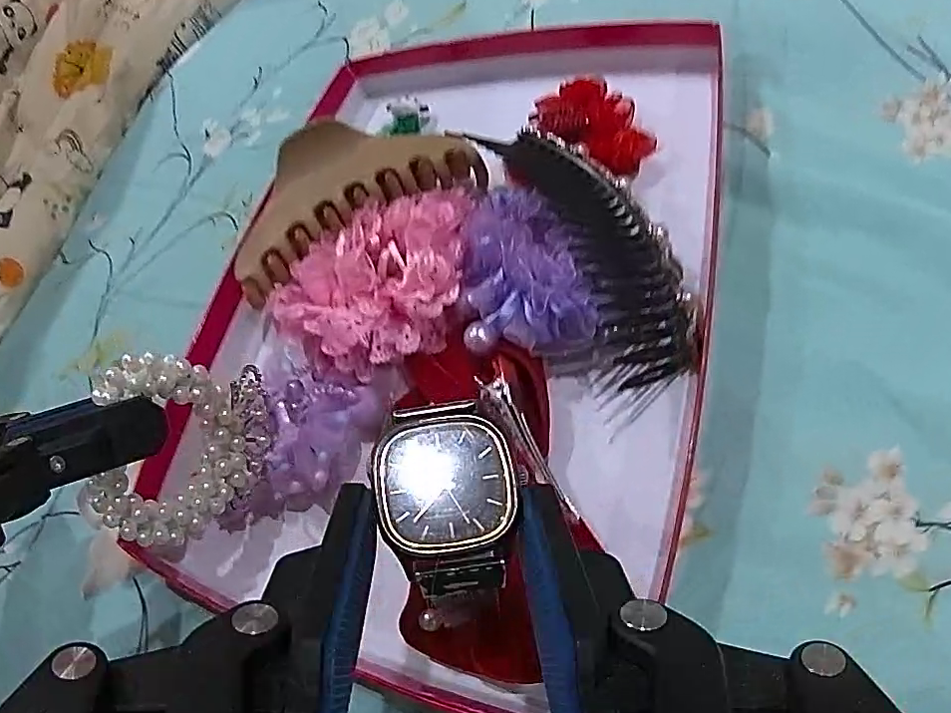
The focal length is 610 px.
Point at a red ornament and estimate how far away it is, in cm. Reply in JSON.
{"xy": [592, 119], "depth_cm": 23.8}
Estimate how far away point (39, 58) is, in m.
0.431
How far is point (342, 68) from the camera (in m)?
0.326
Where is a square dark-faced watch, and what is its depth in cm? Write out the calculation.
Pixel: (443, 475)
Opposite edges: (430, 405), (466, 598)
Size in pixels = √((466 - 430)² + (598 - 405)²) = 196 px
Real size ≈ 4.1 cm
Depth = focal length · real size / size in pixels = 610 · 4.1 / 196 = 12.8 cm
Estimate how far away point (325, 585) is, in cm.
8.8
